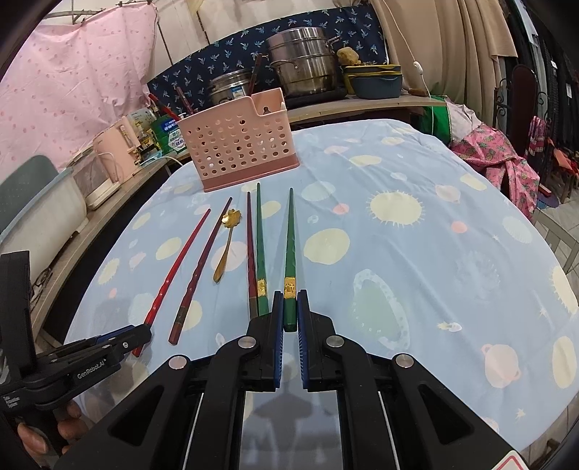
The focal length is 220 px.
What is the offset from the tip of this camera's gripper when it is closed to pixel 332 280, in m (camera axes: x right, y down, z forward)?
(0.033, -0.005, 0.055)

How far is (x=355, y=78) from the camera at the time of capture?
66.2cm

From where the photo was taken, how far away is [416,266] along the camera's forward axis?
17.0 cm

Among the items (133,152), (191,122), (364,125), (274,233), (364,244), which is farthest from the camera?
(133,152)

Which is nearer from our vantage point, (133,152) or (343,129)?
(343,129)

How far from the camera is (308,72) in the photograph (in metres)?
0.707

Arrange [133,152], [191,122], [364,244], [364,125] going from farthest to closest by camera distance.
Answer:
1. [133,152]
2. [364,125]
3. [191,122]
4. [364,244]

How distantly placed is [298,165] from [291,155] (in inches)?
0.88

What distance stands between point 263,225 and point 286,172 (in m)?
0.137

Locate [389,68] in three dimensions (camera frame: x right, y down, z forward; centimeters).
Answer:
(36.2, -64.1, 57.4)

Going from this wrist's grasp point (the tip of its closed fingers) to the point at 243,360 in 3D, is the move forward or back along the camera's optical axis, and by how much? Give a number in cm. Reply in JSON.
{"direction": "back", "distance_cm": 6.1}

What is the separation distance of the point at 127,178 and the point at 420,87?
145.2 cm

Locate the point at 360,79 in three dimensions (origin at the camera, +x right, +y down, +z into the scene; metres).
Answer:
(0.259, -0.613, 0.648)

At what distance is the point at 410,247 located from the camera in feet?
0.609

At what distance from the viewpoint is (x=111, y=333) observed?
0.480 feet

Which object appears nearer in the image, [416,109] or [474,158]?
[474,158]

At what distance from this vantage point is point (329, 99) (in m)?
0.785

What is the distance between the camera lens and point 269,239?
245mm

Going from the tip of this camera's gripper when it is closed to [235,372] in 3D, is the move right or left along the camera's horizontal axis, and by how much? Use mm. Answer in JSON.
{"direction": "left", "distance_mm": 18}

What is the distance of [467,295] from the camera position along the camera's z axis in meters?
0.134

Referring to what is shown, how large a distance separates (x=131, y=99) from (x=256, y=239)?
1381 millimetres

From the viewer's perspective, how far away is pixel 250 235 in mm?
257

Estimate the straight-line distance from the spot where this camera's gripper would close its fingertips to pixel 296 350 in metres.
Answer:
0.043

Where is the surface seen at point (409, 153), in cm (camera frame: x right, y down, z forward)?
(20.3, -15.5, 32.5)

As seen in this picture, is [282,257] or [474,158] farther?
[474,158]

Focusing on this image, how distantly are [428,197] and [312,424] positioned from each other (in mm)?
256

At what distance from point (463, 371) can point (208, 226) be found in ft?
1.059
